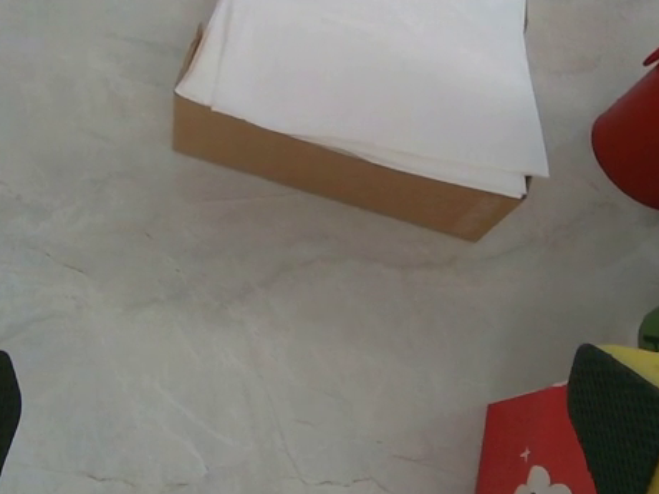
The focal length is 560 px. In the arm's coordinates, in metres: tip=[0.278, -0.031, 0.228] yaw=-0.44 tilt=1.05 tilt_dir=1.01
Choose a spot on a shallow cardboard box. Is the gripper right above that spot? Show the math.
Shallow cardboard box: at (325, 159)
Where the gripper would land: (199, 478)
Error right in the image ≈ 0.056 m
Error up in the image ≈ 0.157 m
Image right, in the arm's axes = (cos(yaw), sin(yaw)) = (cos(-0.44), sin(-0.44)) = (0.905, -0.426)
Image up, in the arm's axes = (-sin(yaw), cos(yaw)) = (0.426, 0.905)
Move = error right · image right + error up · image up = 0.056 · (0.905, -0.426) + 0.157 · (0.426, 0.905) = (0.118, 0.118) m
Goal = tip + move = (0.278, -0.031) + (0.118, 0.118) = (0.396, 0.087) m
Length of the move = √(0.118² + 0.118²) = 0.167 m
Lined up (within 0.02 m)? 0.167 ≥ 0.02, so no
